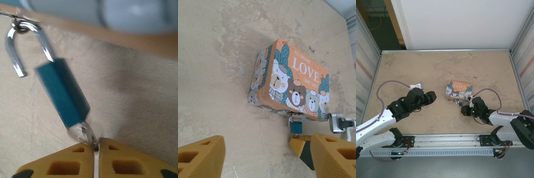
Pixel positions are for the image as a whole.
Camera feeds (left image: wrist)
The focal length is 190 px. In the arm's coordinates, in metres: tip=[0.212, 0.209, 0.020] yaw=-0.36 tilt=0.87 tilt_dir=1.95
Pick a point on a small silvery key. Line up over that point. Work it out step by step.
Small silvery key: at (81, 132)
Where the gripper would land: (108, 149)
Error right in the image ≈ 0.003 m
Error up in the image ≈ 0.011 m
Image right, in the arm's axes = (cos(yaw), sin(yaw)) = (cos(-0.36), sin(-0.36)) = (0.936, -0.352)
Image up, in the arm's axes = (-sin(yaw), cos(yaw)) = (0.352, 0.936)
Move = error right × image right + error up × image up = 0.003 × (0.936, -0.352) + 0.011 × (0.352, 0.936) = (0.007, 0.009) m
Target = tip + move = (0.212, 0.209) + (0.007, 0.009) = (0.219, 0.218) m
Length of the move = √(0.007² + 0.009²) = 0.011 m
Already lined up (within 0.02 m)? 0.011 < 0.02, so yes
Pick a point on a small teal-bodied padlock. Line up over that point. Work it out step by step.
Small teal-bodied padlock: at (61, 92)
Where the gripper would land: (108, 149)
Error right in the image ≈ 0.009 m, ignoring height (the point only appears left of the landing spot because of the viewpoint)
Error up in the image ≈ 0.027 m
Image right, in the arm's axes = (cos(yaw), sin(yaw)) = (cos(-0.36), sin(-0.36)) = (0.936, -0.352)
Image up, in the arm's axes = (-sin(yaw), cos(yaw)) = (0.352, 0.936)
Move = error right × image right + error up × image up = 0.009 × (0.936, -0.352) + 0.027 × (0.352, 0.936) = (0.018, 0.022) m
Target = tip + move = (0.212, 0.209) + (0.018, 0.022) = (0.230, 0.231) m
Length of the move = √(0.018² + 0.022²) = 0.028 m
Already lined up (within 0.02 m)? 0.028 ≥ 0.02, so no
